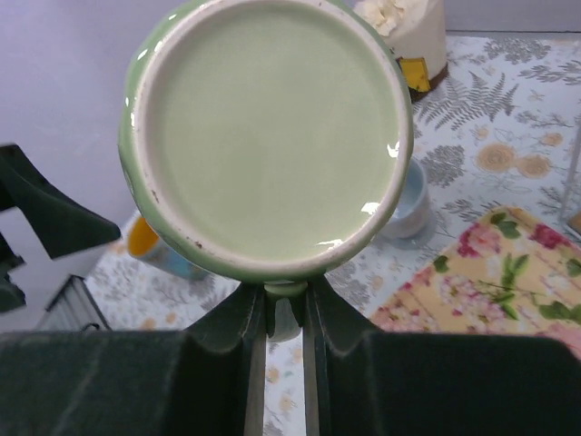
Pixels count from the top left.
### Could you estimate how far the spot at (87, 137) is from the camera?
70.5 cm.

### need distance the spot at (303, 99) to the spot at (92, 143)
75.4 cm.

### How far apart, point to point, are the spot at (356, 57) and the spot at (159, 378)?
8.8 cm.

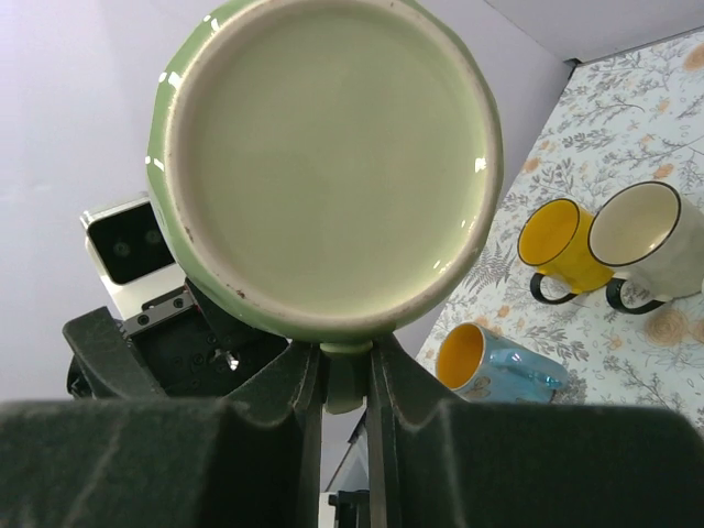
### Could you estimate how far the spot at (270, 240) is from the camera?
9.2 cm.

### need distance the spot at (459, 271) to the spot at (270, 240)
4.4 cm.

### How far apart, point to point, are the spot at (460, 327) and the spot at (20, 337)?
66.9 cm.

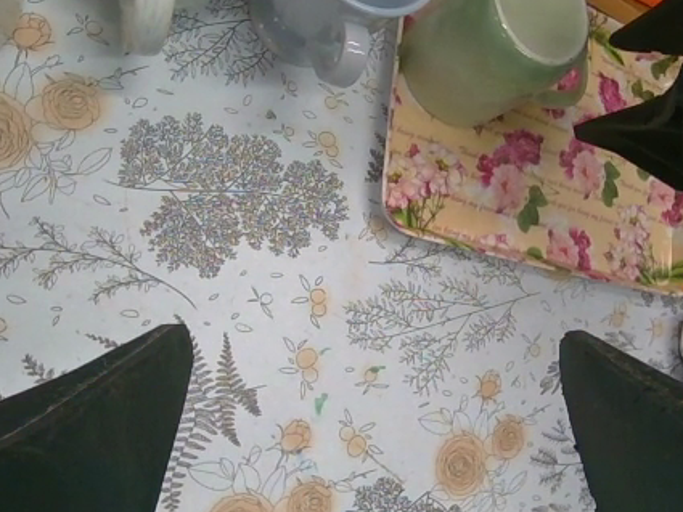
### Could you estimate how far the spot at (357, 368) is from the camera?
37.7 cm.

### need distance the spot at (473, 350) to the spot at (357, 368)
8.7 cm.

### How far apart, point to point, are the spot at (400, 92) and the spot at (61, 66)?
19.9 cm.

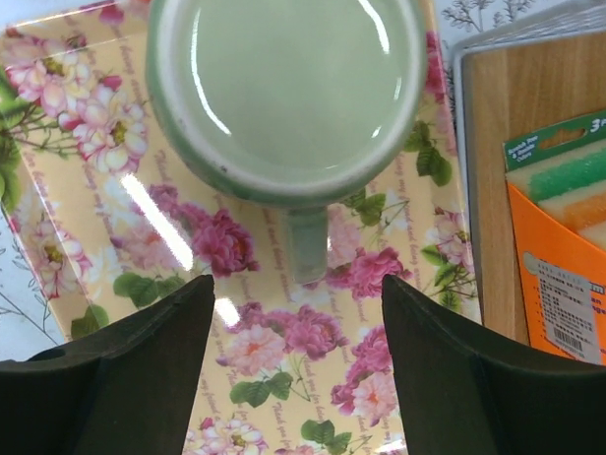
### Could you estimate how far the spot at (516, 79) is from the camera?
19.5 cm.

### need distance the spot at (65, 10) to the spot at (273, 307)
17.1 cm.

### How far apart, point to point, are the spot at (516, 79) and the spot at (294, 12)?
14.5 cm.

